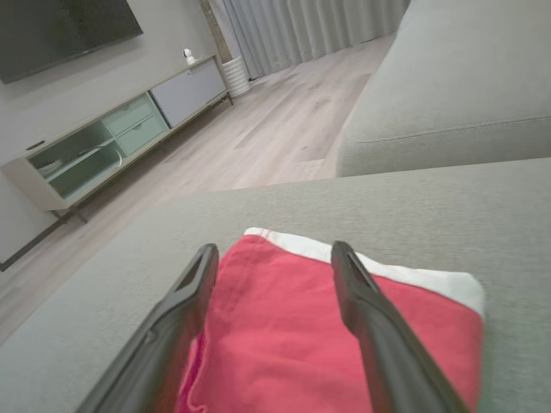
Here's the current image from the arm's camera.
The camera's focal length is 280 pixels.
how far away is the point at x=371, y=24 from the camera in this shot
Round it.
Answer:
313 cm
what depth is the point at x=182, y=133 at
Round it.
Answer:
284 cm
How far is the point at x=190, y=92 from me, looking through this camera? Round it.
Answer:
257 cm
Would the point at x=95, y=56 be more than 400 cm from the camera in this shot?
Answer:
No
Check if the point at x=123, y=331 is closer to camera than the point at x=477, y=338.
Answer:
No
In this picture, how far from the camera is the point at x=451, y=108? Round it.
Answer:
46 cm
how far is it the point at x=190, y=92 to the point at x=182, y=133
Round it.
Answer:
44 cm
Work out how far the point at x=123, y=331 is from the point at x=451, y=108. Round it.
Answer:
55 cm
